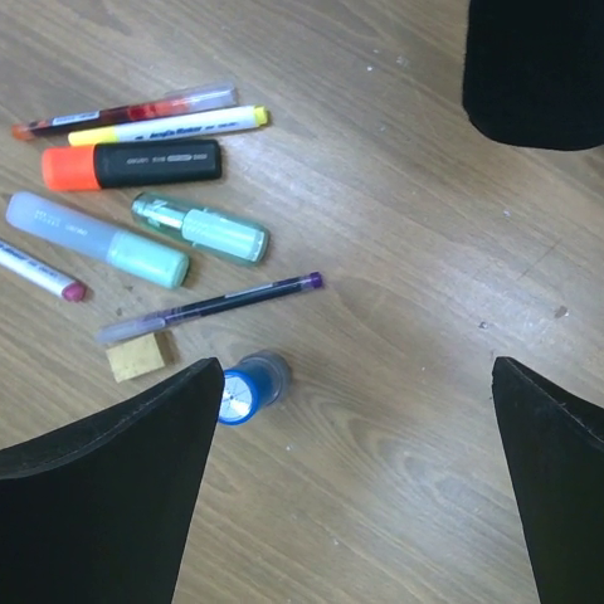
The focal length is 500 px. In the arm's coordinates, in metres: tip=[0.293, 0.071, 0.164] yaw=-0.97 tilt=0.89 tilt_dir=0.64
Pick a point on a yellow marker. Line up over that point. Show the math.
Yellow marker: pixel (238, 118)
Going straight down, the gripper lands at: (379, 342)
Error right in the picture ≈ -0.082 m
Error up in the picture ≈ 0.135 m
Picture right, in the arm's axes = (cos(yaw), sin(yaw)) = (cos(-0.97), sin(-0.97)) = (0.565, -0.825)
Picture up, in the arm's axes = (-sin(yaw), cos(yaw)) = (0.825, 0.565)
Move = error right × picture right + error up × picture up = -0.082 × (0.565, -0.825) + 0.135 × (0.825, 0.565) = (0.065, 0.144) m
New position = tip + move = (0.293, 0.071) + (0.065, 0.144) = (0.358, 0.215) m
Distance to move = √(0.065² + 0.144²) = 0.158 m
Lined up before moving (within 0.02 m)? 0.158 ≥ 0.02, so no
